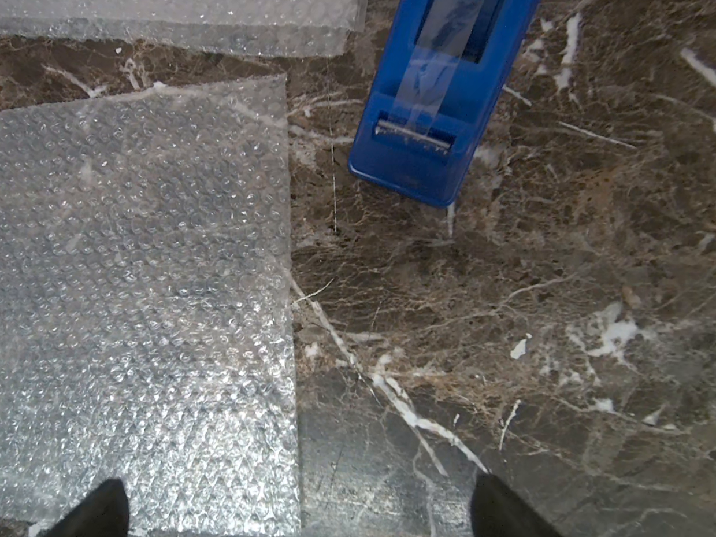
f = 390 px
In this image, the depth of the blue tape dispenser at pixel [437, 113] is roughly 17 cm.
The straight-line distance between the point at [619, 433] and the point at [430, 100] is 19 cm.
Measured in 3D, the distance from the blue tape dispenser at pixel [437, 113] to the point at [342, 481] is 19 cm.
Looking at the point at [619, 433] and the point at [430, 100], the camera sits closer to the point at [430, 100].
